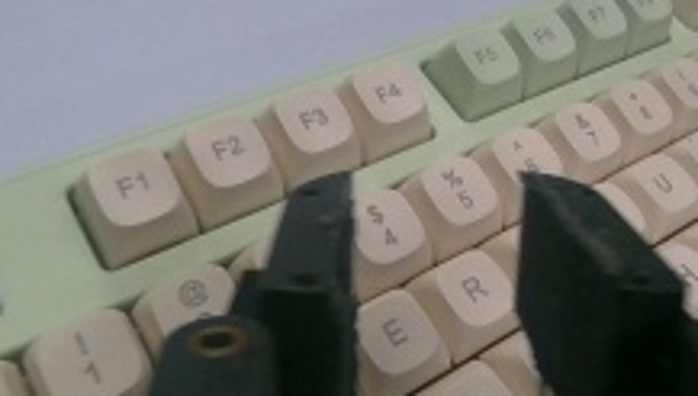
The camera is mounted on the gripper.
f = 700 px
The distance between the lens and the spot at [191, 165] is 5 inches.
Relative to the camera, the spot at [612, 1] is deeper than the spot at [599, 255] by 4 inches.
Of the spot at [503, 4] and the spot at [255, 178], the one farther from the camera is the spot at [503, 4].
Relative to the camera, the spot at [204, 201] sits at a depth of 5 inches.
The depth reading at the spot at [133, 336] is 4 inches.
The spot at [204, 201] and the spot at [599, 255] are 3 inches apart.
